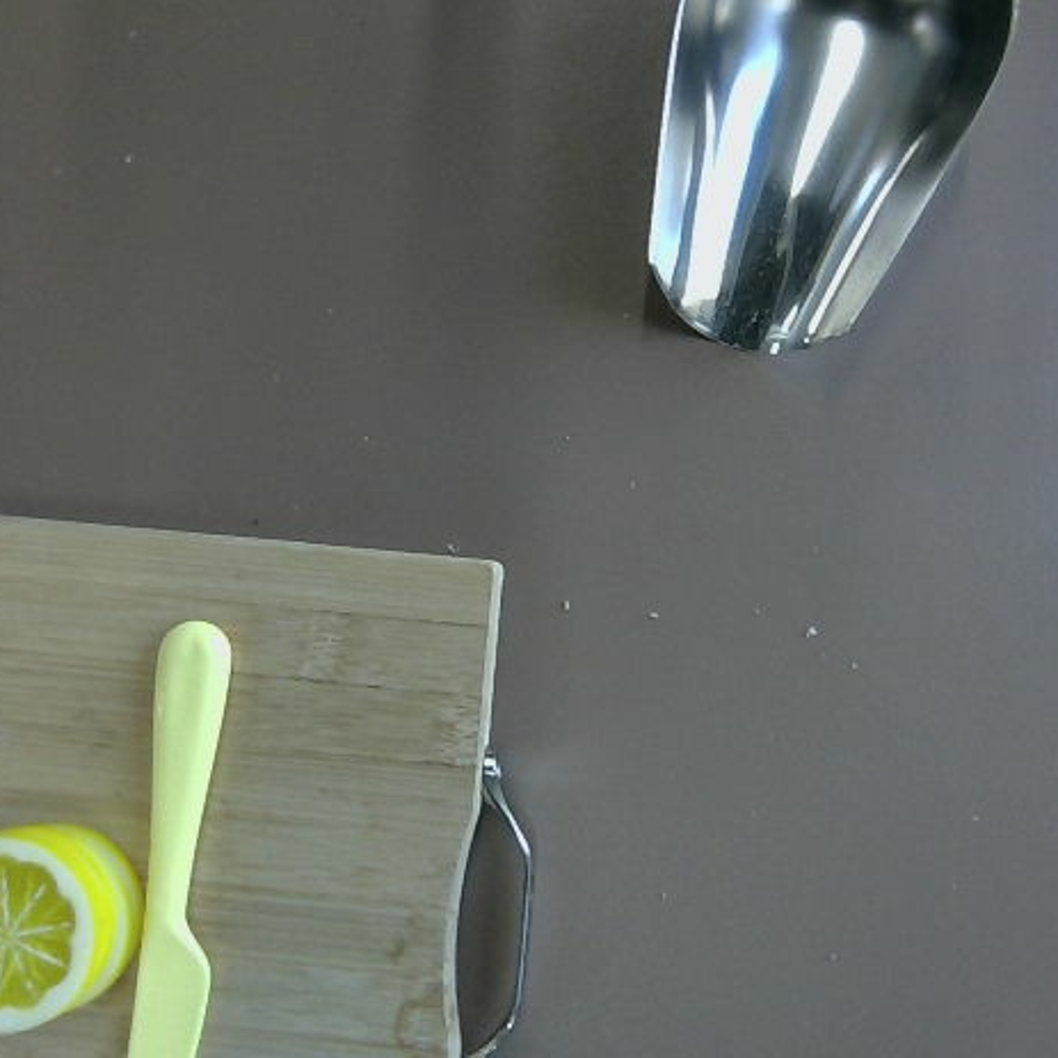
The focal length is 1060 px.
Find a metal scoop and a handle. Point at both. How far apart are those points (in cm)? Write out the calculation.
Metal scoop: at (826, 81), depth ≈ 33.1 cm
Handle: at (190, 675), depth ≈ 32.8 cm
Difference in the image plane ≈ 27.1 cm
Depth difference = 33.1 − 32.8 = 0.3 cm
Straight-line distance = √(difference in the image plane² + depth difference²) = √(27.1² + 0.3²) = 27.1 cm
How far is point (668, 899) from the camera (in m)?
0.349
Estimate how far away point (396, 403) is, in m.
0.354
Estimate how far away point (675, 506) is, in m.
0.352
